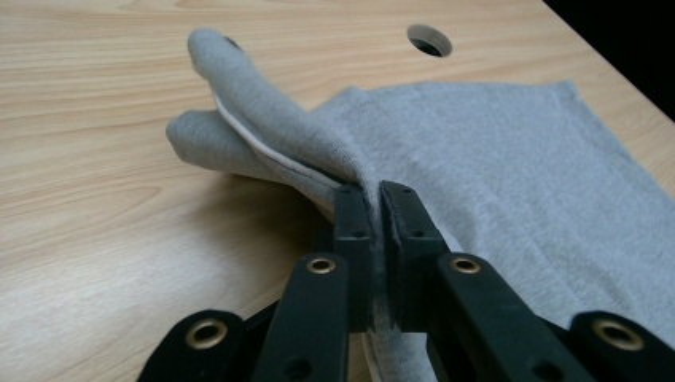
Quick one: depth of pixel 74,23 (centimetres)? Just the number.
23.8
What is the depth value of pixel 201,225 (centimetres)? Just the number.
19.0
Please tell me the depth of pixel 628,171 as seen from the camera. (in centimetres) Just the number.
30.5
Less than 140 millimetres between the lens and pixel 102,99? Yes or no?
No.
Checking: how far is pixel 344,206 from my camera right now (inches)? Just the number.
3.8
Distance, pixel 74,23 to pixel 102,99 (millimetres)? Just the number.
74
